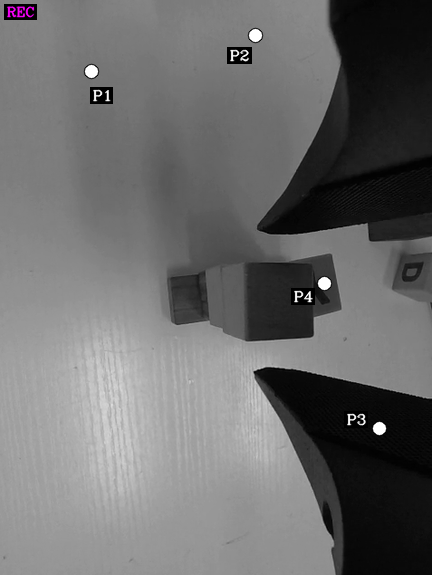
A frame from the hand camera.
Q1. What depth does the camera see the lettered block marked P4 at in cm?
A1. 17.8 cm.

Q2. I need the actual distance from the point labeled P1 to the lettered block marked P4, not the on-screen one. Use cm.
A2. 19.1 cm.

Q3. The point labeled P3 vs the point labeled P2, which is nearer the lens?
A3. The point labeled P3.

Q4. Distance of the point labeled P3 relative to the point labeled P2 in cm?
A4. 26.8 cm.

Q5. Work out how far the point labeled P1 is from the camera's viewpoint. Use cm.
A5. 21.8 cm.

